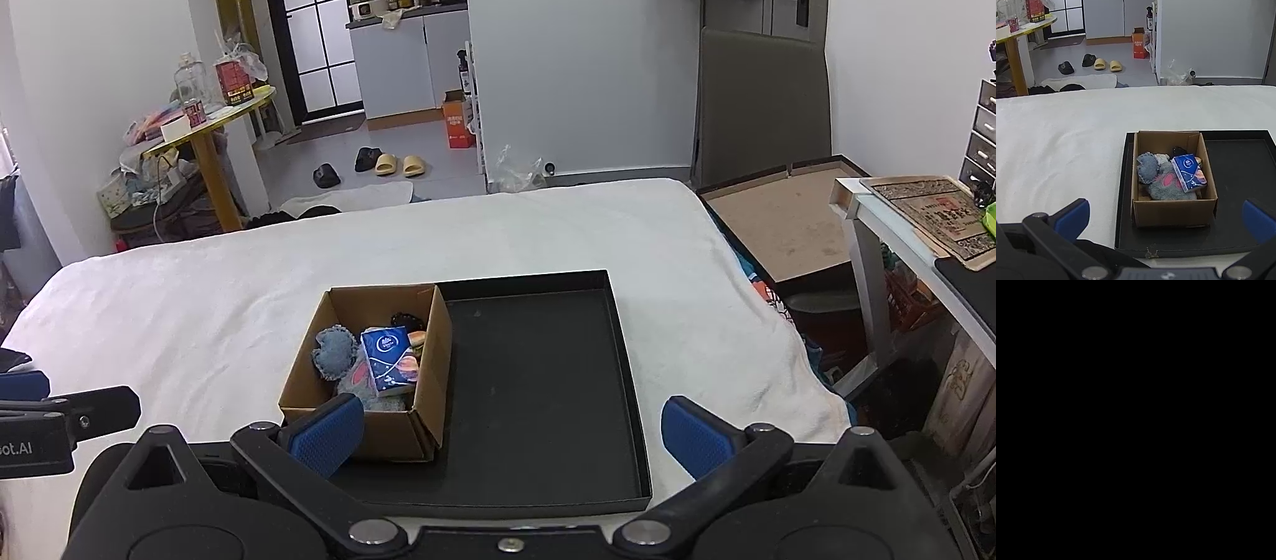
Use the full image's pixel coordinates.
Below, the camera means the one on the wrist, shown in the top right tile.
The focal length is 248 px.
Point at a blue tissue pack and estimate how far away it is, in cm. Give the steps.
Pixel: (1189, 172)
Edge pixels: (1180, 154), (1196, 188)
Size in the image = √((1196 − 1180)² + (188 − 154)²) = 38 px
True size ≈ 7.4 cm
Depth = focal length × true size ÷ size in the image = 248 × 7.4 ÷ 38 = 48.3 cm
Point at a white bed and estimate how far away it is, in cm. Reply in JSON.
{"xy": [1021, 153], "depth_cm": 63.6}
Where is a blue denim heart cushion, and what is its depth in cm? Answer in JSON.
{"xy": [1147, 170], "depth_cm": 49.3}
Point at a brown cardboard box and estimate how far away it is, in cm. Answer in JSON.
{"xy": [1175, 209], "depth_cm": 42.5}
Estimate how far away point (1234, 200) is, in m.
0.532
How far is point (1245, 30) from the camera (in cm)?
169.8
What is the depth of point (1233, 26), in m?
1.674
